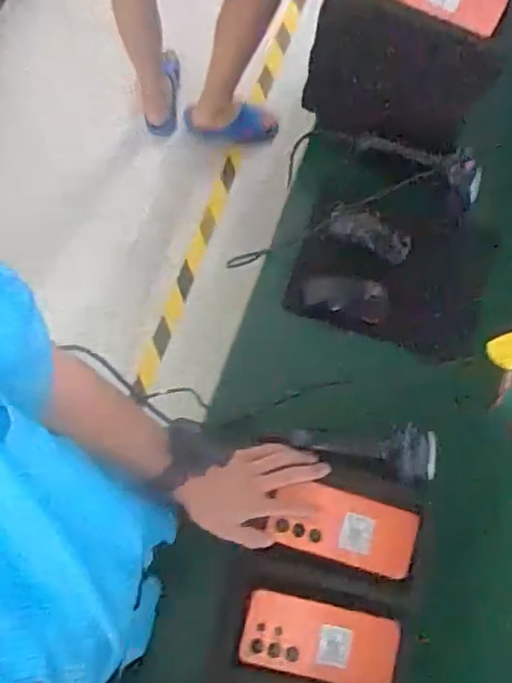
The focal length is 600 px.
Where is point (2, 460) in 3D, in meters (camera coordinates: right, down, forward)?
(-0.124, 0.059, 0.296)

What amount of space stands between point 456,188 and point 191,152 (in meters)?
0.932

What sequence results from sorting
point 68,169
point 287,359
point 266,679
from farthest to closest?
point 68,169
point 287,359
point 266,679

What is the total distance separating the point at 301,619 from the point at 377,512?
0.146 metres

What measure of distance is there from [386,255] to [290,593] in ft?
1.401

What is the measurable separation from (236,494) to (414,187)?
0.445 meters

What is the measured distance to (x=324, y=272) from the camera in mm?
756

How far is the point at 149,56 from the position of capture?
1.605 metres

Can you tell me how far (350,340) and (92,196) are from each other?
107.4 centimetres

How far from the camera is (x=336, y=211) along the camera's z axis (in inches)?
30.03

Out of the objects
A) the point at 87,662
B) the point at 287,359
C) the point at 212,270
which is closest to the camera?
the point at 87,662

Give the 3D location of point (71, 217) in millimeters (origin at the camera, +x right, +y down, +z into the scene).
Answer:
(-471, -315, 1596)

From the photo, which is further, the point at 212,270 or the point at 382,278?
the point at 212,270

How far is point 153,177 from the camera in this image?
1569 millimetres

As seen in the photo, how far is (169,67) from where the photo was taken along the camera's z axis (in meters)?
1.587

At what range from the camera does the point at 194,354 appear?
1.431m

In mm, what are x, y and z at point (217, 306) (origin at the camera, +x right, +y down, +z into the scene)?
(-90, -81, 1452)

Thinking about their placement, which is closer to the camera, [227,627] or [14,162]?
[227,627]

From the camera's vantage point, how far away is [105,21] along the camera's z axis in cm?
162.6

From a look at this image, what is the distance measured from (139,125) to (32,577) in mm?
1481

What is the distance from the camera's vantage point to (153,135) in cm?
159.9

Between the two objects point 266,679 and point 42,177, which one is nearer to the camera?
point 266,679

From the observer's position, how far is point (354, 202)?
2.496ft
